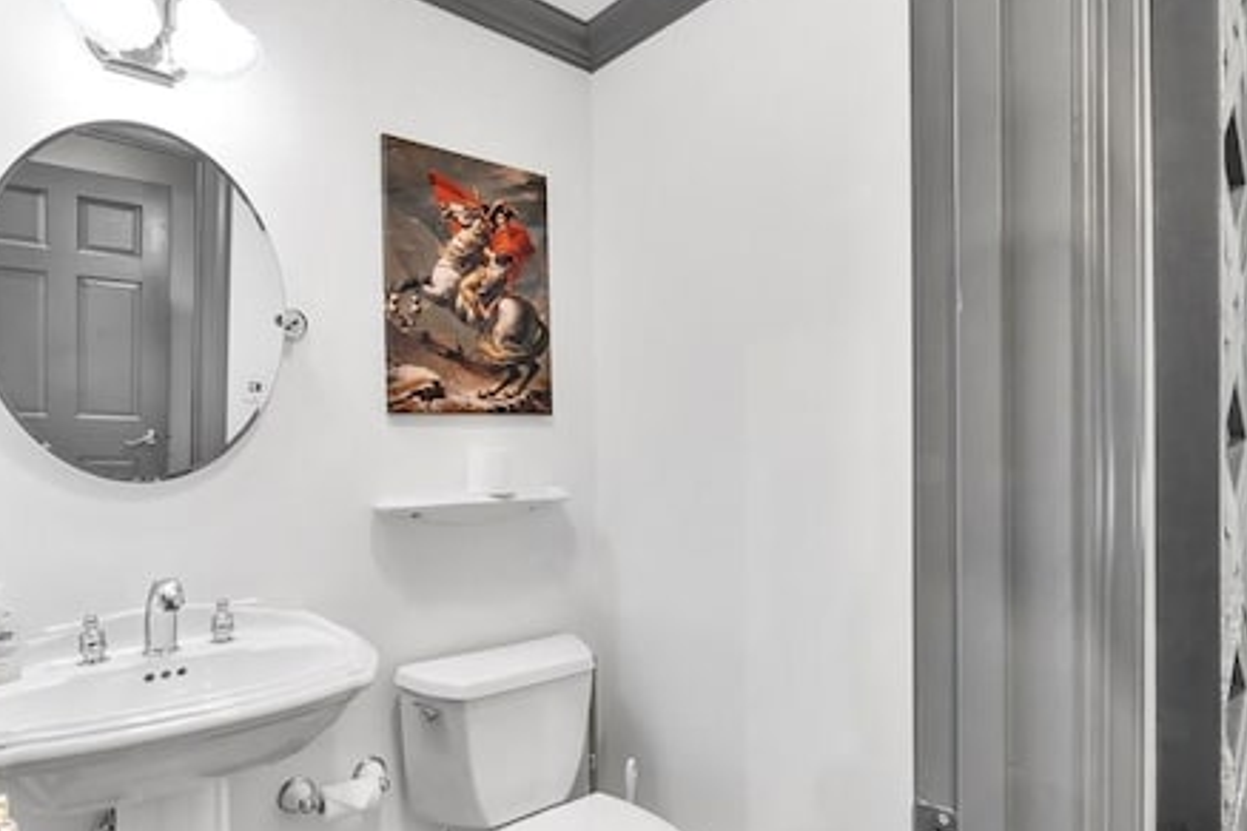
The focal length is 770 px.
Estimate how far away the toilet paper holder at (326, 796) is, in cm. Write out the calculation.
Endpoints: (278, 807), (390, 778)
Actual span ≈ 24.4 cm
Apparent span = sqrt((390 - 278)^2 + (807 - 778)^2) = 116 px
Depth = focal length * actual span / apparent span = 770 * 24.4 / 116 = 162.0 cm
